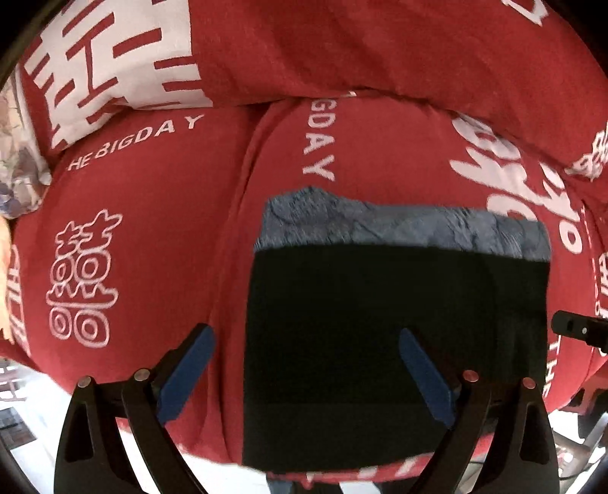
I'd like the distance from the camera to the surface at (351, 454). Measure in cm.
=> 11.2
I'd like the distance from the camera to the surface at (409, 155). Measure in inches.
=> 9.2
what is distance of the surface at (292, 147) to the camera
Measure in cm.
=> 24.7
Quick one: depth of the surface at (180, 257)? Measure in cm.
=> 22.0
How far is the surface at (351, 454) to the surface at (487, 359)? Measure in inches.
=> 4.6
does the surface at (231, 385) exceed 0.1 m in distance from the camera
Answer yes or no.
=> yes
